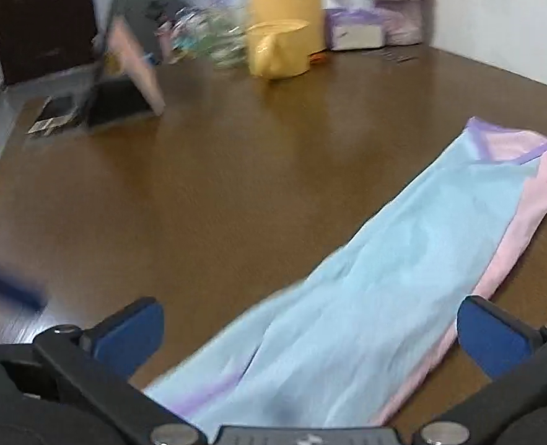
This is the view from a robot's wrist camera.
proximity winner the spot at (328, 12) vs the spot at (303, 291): The spot at (303, 291)
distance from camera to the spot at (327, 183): 42 cm
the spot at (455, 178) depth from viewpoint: 39 cm
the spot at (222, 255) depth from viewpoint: 34 cm
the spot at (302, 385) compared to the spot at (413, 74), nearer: The spot at (302, 385)
